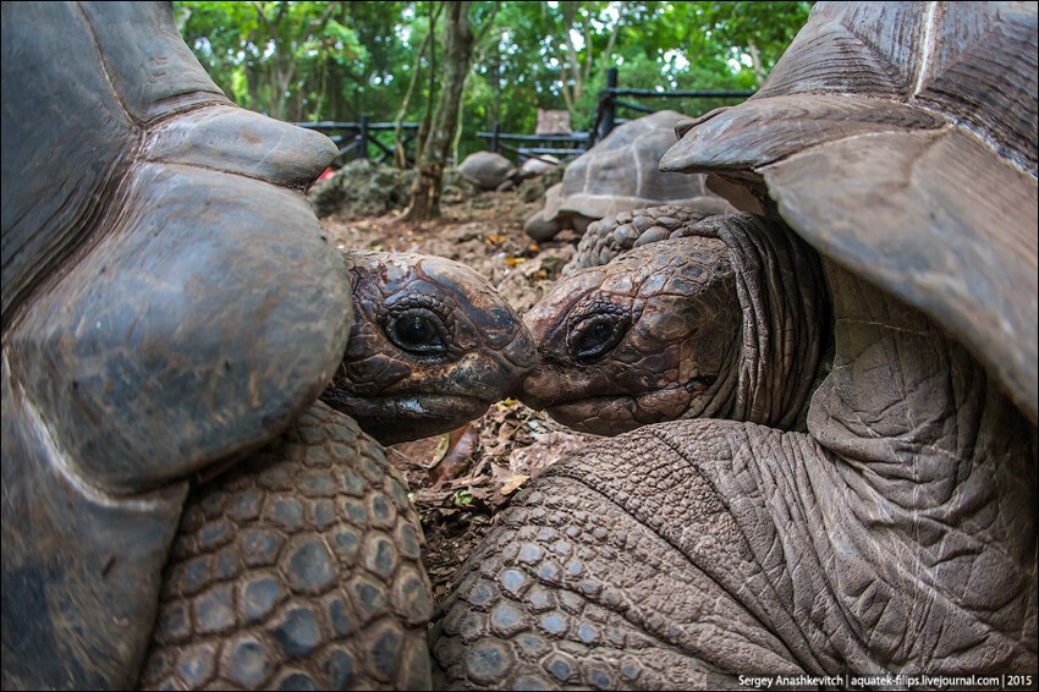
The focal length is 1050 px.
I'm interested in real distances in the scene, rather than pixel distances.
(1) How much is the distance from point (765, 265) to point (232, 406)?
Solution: 82 cm
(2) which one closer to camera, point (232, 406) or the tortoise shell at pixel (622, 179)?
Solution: Point (232, 406)
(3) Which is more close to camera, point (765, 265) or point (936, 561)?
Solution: Point (936, 561)
